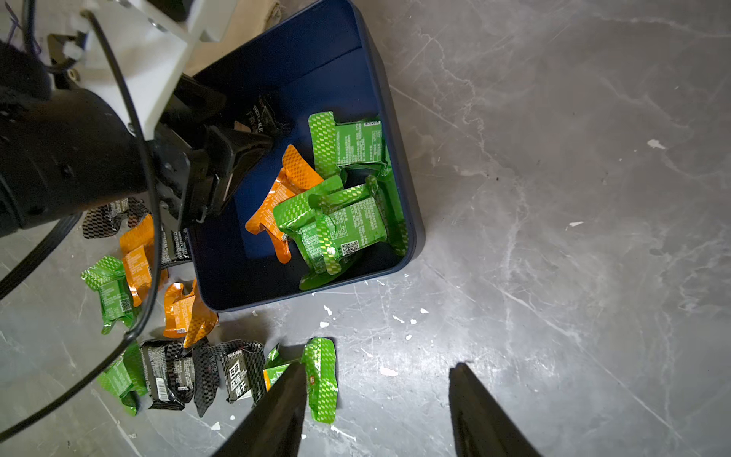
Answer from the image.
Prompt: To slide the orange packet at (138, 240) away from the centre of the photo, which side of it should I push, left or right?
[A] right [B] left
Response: [A] right

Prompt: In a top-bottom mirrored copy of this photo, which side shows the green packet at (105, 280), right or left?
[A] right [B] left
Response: [B] left

